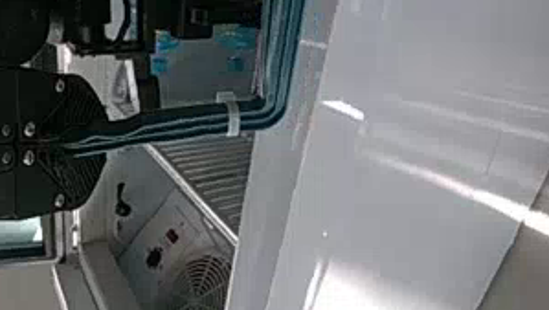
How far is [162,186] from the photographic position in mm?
675

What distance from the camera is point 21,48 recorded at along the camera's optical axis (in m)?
0.311

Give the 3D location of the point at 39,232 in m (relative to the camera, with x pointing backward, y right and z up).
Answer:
(-0.686, -0.428, -0.141)

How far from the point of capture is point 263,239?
252 mm

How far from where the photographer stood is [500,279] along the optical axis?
1.929 feet

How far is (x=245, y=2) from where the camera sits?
1.417ft

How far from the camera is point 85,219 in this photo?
2.150 feet

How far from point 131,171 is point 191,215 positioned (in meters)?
0.126

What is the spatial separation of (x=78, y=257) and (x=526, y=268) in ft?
2.237

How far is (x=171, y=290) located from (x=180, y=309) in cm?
3.4

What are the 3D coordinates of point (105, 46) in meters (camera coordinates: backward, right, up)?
(-0.397, -0.177, 0.114)

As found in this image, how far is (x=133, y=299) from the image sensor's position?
0.597 metres

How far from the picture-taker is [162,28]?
42.1cm

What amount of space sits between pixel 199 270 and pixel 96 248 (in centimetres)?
20.5

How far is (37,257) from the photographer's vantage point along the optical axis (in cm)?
67.5

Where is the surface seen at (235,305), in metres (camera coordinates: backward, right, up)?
(-0.277, -0.027, -0.104)
